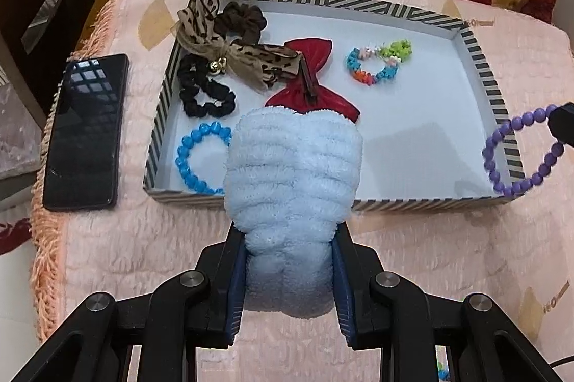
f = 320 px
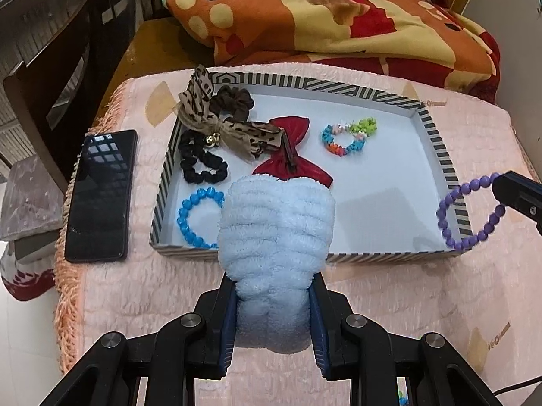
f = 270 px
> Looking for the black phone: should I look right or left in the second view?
Left.
